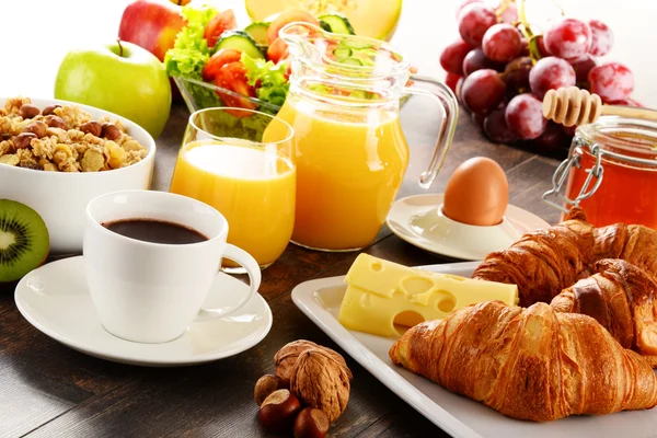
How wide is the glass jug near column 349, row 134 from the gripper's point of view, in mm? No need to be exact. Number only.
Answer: 152
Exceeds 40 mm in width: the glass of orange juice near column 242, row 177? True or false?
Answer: true
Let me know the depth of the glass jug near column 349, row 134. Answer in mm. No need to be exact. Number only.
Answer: 969
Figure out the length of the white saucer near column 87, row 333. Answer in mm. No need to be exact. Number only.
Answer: 147
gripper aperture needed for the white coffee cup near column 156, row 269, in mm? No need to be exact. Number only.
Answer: 87
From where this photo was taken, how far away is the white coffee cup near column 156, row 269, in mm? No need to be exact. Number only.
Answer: 779
